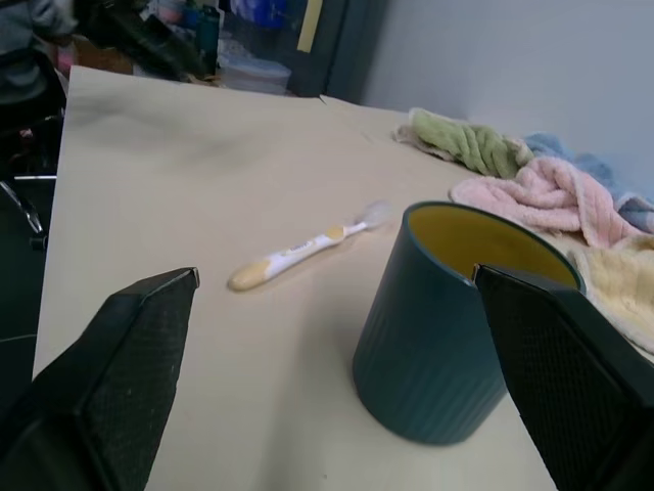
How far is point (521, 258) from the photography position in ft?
0.685

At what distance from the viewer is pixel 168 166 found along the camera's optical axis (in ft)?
1.253

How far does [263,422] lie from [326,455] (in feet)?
0.107

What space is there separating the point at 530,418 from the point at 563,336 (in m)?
0.021

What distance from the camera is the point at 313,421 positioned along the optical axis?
0.194 metres

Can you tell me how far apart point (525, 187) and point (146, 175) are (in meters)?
0.447

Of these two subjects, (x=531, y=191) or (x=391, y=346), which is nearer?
(x=391, y=346)

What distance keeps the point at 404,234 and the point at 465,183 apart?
40.6 cm

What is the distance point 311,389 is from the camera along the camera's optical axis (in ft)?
0.687

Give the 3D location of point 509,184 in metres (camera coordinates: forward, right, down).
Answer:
(0.531, 0.246, -0.077)

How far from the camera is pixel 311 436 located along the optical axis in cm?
18.7

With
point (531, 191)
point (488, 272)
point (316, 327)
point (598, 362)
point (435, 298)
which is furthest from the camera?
point (531, 191)

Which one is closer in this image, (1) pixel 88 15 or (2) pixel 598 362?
(2) pixel 598 362

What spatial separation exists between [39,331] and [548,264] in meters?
0.256

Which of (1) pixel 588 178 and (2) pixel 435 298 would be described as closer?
(2) pixel 435 298

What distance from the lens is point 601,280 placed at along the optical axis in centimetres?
37.4

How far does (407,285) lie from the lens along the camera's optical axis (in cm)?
17.5

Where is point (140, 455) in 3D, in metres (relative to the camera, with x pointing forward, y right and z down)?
(0.066, -0.031, 0.036)

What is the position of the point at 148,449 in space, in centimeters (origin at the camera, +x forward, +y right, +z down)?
(7.0, -3.1, 3.6)

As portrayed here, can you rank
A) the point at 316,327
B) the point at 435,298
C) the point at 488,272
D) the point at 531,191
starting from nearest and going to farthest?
the point at 488,272, the point at 435,298, the point at 316,327, the point at 531,191

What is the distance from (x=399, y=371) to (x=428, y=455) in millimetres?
46

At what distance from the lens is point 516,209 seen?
0.477 meters

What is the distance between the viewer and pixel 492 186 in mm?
542
